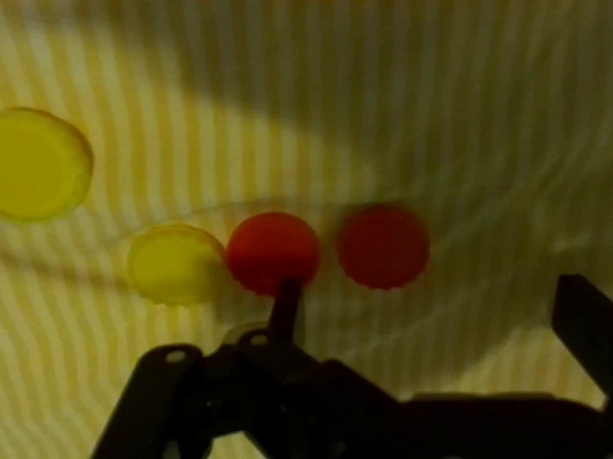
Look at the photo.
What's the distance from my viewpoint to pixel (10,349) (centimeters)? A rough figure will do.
18 cm.
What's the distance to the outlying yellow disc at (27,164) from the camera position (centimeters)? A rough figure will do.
The depth is 14 cm.
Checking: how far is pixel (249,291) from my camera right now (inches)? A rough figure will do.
Pixel (249,291) sits about 7 in away.
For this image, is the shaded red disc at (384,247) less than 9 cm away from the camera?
No
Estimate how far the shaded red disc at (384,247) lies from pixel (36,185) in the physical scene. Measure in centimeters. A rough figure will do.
Just about 11 cm.
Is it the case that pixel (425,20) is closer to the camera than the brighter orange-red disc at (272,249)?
Yes
